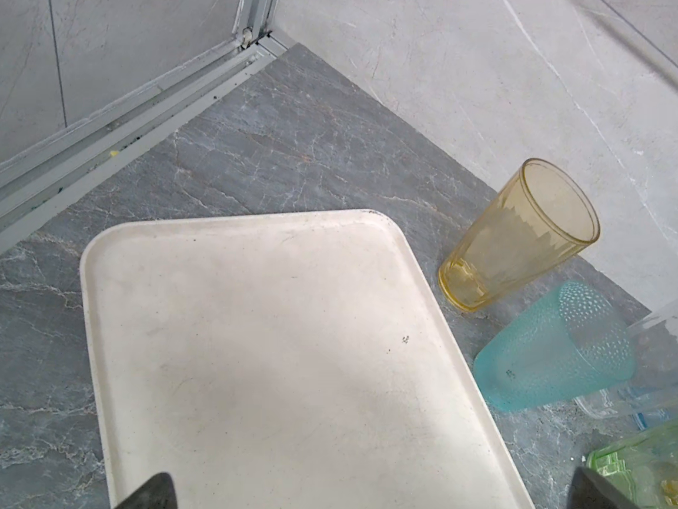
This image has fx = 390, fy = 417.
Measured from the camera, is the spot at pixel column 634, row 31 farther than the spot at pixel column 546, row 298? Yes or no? yes
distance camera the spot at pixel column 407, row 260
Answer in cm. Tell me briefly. I'd estimate 40.1 centimeters.
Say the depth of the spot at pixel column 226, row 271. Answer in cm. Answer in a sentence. The camera is 31.9 centimeters from the spot at pixel column 226, row 271.
